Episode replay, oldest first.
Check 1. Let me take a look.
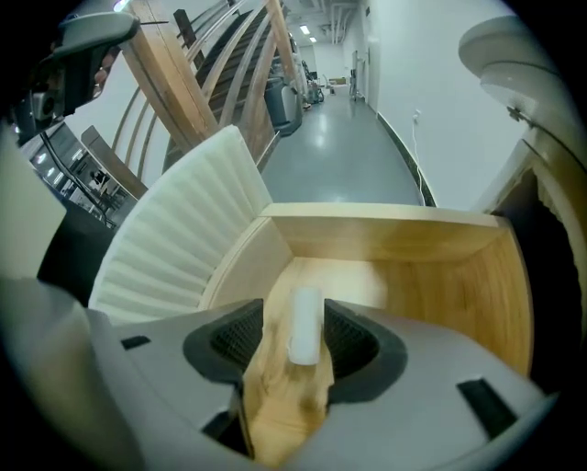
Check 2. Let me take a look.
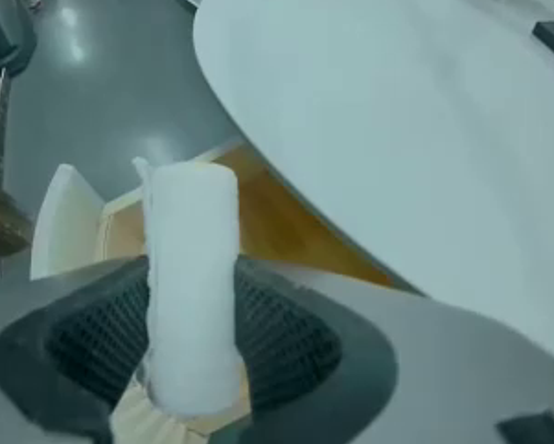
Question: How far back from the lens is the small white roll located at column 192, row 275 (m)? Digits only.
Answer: 0.10

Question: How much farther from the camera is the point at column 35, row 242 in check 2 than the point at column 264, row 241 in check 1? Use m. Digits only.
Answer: 0.03

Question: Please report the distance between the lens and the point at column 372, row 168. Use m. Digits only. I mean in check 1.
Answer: 1.01

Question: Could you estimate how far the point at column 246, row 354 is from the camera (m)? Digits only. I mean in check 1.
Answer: 0.08

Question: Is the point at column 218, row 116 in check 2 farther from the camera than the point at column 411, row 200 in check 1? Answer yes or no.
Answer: Yes.

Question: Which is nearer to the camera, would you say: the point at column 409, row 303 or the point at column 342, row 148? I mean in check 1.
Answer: point at column 409, row 303

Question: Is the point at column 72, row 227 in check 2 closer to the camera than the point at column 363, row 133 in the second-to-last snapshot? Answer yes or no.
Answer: Yes.

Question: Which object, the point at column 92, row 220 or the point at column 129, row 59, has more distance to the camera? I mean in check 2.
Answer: point at column 129, row 59

